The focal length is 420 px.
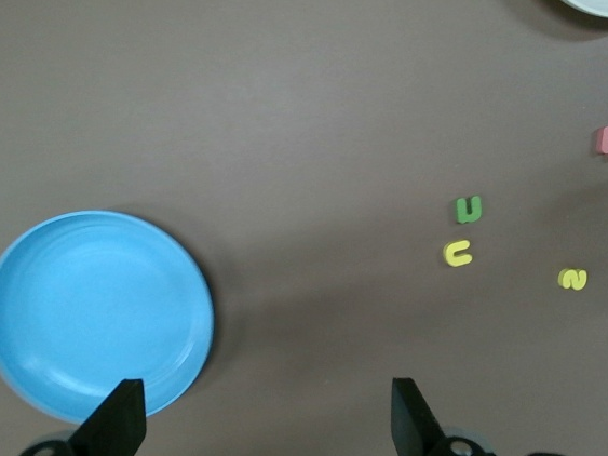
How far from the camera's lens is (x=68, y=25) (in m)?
0.357

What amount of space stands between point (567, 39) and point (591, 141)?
0.098 meters

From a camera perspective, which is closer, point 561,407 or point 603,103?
point 603,103

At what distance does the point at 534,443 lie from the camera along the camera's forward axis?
1.459ft

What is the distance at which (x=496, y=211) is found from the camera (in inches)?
16.12

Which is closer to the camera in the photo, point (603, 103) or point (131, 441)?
point (131, 441)

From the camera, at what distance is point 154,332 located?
391mm

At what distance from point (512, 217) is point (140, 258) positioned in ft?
1.173

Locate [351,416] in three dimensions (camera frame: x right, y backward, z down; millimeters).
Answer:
(48, -426, 192)

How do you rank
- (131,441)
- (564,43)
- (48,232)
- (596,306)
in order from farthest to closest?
(596,306) > (564,43) > (48,232) > (131,441)

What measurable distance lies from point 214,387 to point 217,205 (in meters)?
0.180

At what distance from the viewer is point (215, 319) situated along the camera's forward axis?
402 mm

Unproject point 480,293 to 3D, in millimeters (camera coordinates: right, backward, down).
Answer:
(175, -419, 65)

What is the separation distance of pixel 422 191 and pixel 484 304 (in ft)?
0.430

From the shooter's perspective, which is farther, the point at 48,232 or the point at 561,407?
the point at 561,407

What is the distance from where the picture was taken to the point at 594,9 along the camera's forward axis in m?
0.372

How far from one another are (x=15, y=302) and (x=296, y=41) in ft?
1.137

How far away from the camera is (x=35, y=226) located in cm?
35.0

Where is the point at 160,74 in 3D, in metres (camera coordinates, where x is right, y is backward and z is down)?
(-0.128, -0.369, -0.137)

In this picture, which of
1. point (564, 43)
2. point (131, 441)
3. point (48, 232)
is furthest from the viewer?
point (564, 43)

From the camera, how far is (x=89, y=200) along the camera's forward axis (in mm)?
378

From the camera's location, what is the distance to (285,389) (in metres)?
0.417

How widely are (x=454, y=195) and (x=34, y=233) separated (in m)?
0.382
